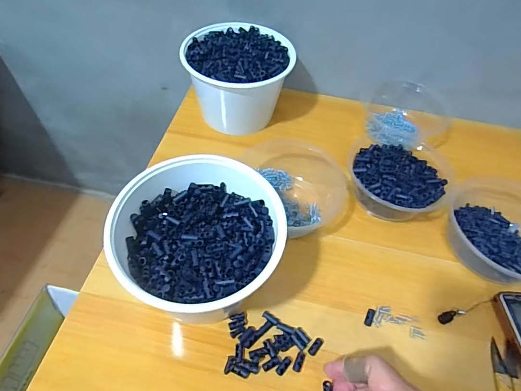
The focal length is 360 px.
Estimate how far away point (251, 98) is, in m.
0.531
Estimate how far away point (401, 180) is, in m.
0.471
